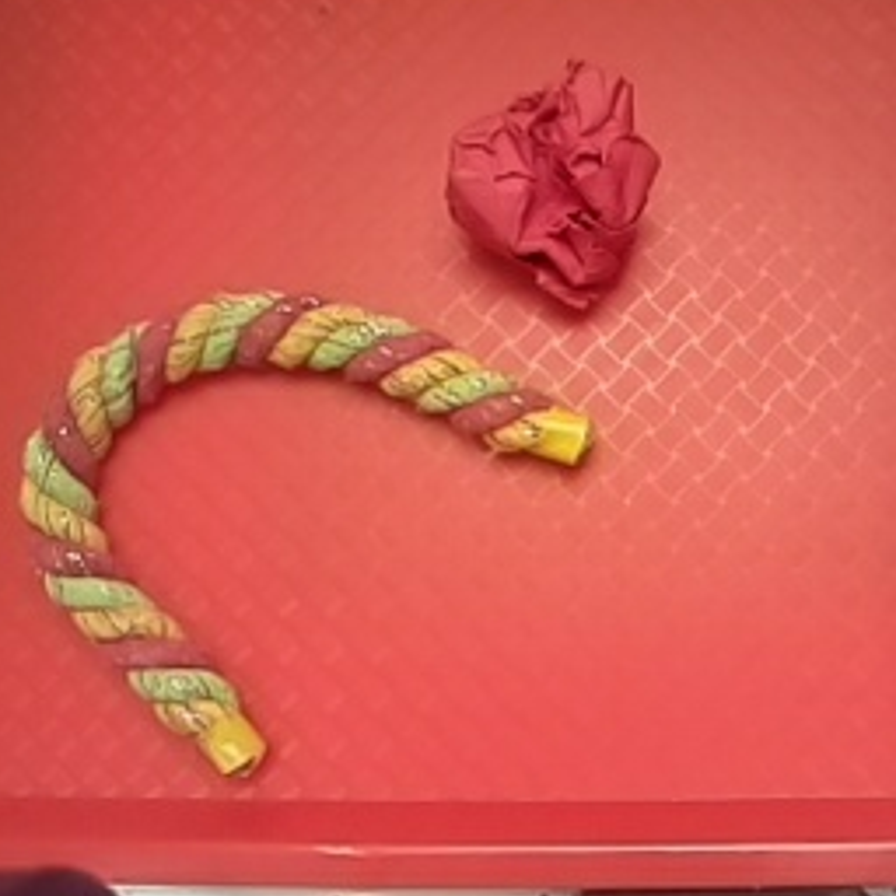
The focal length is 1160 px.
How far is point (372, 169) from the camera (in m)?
0.303
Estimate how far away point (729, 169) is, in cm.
29.8
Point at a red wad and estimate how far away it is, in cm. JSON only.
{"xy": [554, 183], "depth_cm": 26.6}
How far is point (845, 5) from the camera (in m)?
0.302
